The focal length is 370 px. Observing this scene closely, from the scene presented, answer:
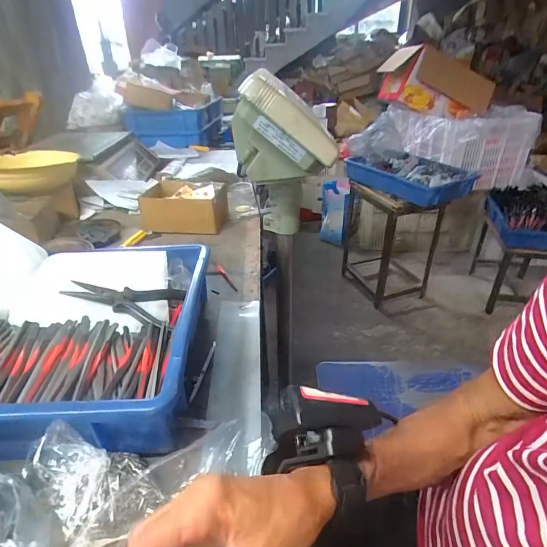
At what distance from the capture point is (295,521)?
21.2 centimetres

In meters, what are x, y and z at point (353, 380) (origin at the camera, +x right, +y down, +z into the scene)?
(0.225, 0.301, 1.045)

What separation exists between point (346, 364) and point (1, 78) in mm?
1303

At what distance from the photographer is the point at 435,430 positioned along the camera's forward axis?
0.298 metres

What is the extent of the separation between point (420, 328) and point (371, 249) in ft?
1.819

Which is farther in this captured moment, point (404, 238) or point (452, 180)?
point (404, 238)

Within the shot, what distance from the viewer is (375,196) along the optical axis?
4.468 feet

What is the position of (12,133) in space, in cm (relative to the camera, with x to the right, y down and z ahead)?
(-66.7, -35.7, 94.7)

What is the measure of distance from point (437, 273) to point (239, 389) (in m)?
1.560

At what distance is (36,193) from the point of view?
2.371 ft

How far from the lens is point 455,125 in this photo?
1.440 metres

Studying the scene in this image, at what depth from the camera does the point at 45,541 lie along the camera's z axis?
24.6cm

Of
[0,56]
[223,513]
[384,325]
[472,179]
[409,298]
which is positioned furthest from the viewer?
[409,298]

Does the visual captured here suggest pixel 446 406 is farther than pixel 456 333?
No

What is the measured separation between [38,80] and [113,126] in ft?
0.735

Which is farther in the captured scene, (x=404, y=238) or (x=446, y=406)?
(x=404, y=238)

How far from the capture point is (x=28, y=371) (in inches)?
13.47

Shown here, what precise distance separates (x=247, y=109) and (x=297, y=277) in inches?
47.68

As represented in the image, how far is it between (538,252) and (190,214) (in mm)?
1283

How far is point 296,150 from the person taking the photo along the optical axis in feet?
1.619

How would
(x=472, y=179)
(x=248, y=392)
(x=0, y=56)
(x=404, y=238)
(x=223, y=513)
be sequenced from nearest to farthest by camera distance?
(x=223, y=513) < (x=248, y=392) < (x=0, y=56) < (x=472, y=179) < (x=404, y=238)

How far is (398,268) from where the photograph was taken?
5.822 ft

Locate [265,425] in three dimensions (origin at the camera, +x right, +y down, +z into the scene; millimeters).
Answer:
(-7, 124, 303)
